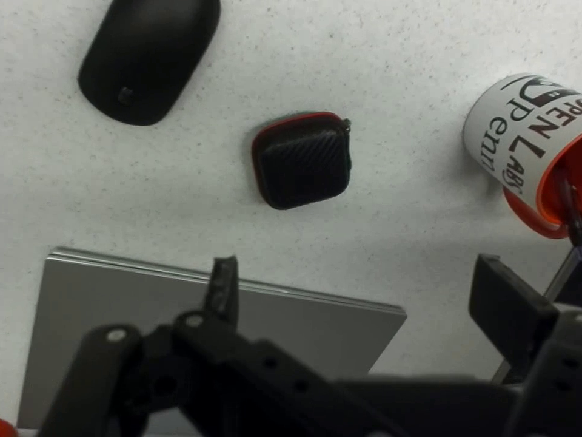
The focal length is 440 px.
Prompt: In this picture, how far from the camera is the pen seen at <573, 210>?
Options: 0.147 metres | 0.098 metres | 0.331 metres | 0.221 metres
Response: 0.331 metres

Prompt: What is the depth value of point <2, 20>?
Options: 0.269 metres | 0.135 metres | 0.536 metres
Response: 0.269 metres

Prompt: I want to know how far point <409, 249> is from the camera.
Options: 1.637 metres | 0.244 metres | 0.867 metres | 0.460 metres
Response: 0.460 metres

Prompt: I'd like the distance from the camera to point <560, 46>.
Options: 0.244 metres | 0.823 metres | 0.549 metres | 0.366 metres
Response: 0.366 metres

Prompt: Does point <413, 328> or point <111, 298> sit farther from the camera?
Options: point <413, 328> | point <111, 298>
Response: point <413, 328>

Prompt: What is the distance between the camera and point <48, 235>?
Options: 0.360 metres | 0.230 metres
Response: 0.360 metres

